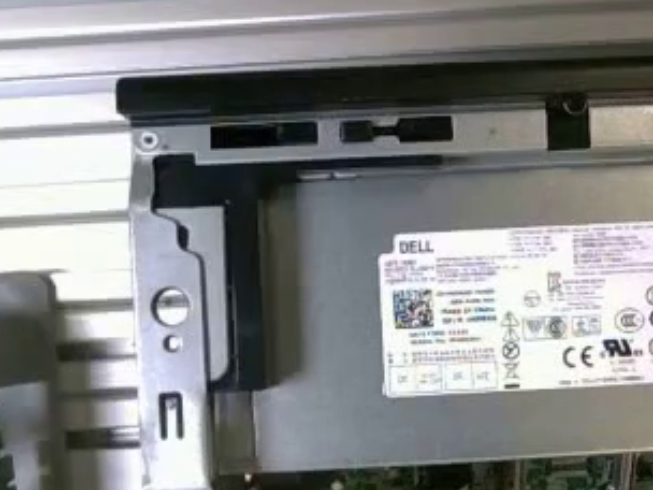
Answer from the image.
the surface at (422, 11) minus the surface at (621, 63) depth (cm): 16.8
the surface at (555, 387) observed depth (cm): 21.6
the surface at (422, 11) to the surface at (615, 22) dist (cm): 8.5
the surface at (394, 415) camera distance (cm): 21.9
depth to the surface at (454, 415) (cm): 21.8
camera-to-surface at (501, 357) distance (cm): 21.8
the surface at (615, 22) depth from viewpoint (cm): 37.2
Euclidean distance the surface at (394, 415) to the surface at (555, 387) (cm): 4.3
